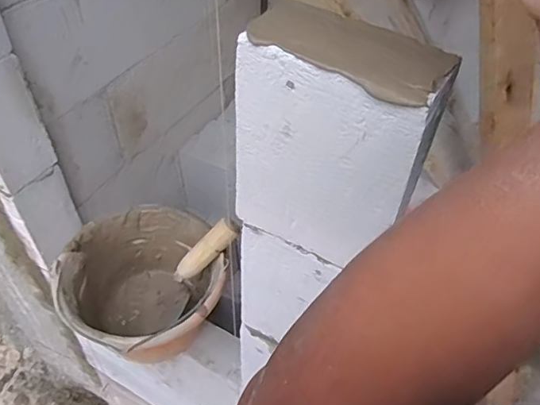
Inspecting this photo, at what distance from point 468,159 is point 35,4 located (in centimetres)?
96.1

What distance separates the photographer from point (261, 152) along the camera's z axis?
430 millimetres

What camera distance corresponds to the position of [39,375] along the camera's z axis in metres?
1.461

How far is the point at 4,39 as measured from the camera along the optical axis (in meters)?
0.701

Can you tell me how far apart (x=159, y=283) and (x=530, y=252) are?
785 millimetres

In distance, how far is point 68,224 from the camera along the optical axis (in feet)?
3.043

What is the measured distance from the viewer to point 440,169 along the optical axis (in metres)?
1.148

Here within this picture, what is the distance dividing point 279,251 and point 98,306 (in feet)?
1.628

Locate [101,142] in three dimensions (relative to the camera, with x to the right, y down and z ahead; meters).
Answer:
(-0.342, -0.122, 1.024)

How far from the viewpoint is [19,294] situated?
114.1cm

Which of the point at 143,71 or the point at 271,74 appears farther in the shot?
the point at 143,71

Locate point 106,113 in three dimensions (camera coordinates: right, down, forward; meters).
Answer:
(-0.326, -0.178, 1.007)

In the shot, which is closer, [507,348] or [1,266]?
[507,348]

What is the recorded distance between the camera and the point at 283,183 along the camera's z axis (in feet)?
1.447

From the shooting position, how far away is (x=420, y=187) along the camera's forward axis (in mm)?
1133

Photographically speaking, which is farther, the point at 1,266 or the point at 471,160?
the point at 471,160

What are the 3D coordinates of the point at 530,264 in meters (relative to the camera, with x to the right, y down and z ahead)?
(0.092, 0.022, 0.179)

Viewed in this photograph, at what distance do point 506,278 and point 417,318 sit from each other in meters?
0.035

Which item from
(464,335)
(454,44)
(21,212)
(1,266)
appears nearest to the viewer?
(464,335)

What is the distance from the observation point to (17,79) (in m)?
0.734

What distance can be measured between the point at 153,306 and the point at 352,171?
59.0cm

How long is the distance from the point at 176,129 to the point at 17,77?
0.479 meters

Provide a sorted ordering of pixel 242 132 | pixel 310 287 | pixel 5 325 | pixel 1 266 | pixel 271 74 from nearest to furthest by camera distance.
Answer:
pixel 271 74 → pixel 242 132 → pixel 310 287 → pixel 1 266 → pixel 5 325
